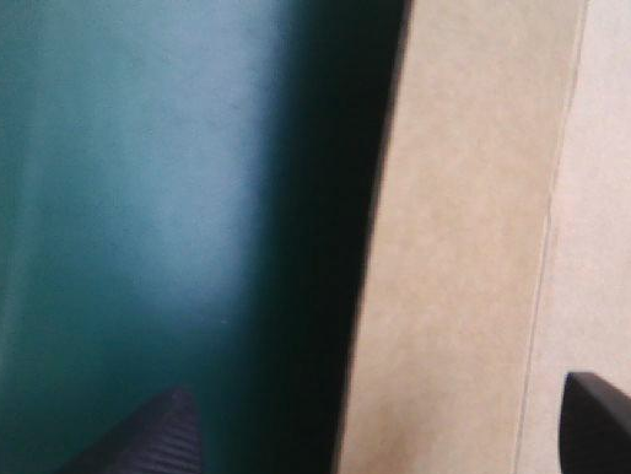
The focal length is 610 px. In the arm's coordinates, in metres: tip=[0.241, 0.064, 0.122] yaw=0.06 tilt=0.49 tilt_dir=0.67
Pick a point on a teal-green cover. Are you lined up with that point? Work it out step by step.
Teal-green cover: at (134, 221)
Where the gripper would land: (373, 417)
Error right in the picture ~ -0.041 m
Error up in the picture ~ 0.042 m
Picture right, in the arm's axes = (cos(yaw), sin(yaw)) = (cos(0.06), sin(0.06)) = (0.998, 0.060)
Picture up, in the arm's axes = (-sin(yaw), cos(yaw)) = (-0.060, 0.998)
Move = error right * picture right + error up * picture up = -0.041 * (0.998, 0.060) + 0.042 * (-0.060, 0.998) = (-0.043, 0.039) m
Target = tip + move = (0.241, 0.064) + (-0.043, 0.039) = (0.198, 0.103) m
Distance to move = sqrt((-0.043)**2 + 0.039**2) = 0.058 m
Lined up (within 0.02 m)? 0.058 >= 0.02, so no
